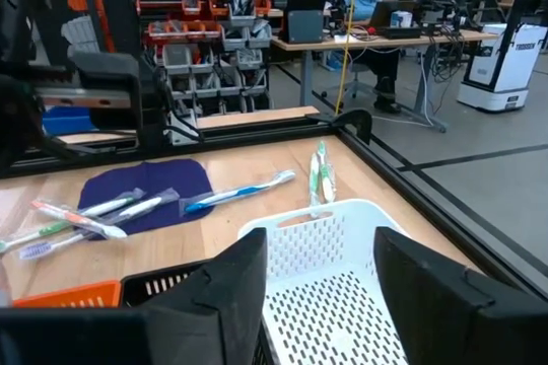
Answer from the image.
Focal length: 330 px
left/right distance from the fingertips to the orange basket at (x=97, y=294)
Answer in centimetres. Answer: 18.1 centimetres left or so.
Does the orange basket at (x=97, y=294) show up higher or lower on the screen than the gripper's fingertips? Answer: In the frame, the orange basket at (x=97, y=294) appears lower than the gripper's fingertips.
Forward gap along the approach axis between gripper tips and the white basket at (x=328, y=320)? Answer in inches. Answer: 6.1 inches along the approach axis.
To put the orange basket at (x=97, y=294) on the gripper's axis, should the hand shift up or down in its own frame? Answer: For pointing at the orange basket at (x=97, y=294), the required vertical shift in the end effector's frame is down.
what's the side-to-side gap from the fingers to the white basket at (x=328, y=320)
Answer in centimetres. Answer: 2.8 centimetres right or so.
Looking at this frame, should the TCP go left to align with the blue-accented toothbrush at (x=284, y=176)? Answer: Yes.
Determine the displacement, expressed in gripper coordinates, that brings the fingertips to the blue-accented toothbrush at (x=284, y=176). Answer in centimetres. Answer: The gripper should go 1.7 centimetres left, 12.3 centimetres down and 41.2 centimetres forward.
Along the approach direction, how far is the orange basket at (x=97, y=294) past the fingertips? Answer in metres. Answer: 0.141 metres ahead.
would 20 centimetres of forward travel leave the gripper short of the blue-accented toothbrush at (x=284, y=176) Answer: Yes.
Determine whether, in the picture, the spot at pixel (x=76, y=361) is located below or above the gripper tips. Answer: The spot at pixel (x=76, y=361) appears below the gripper tips in the picture.
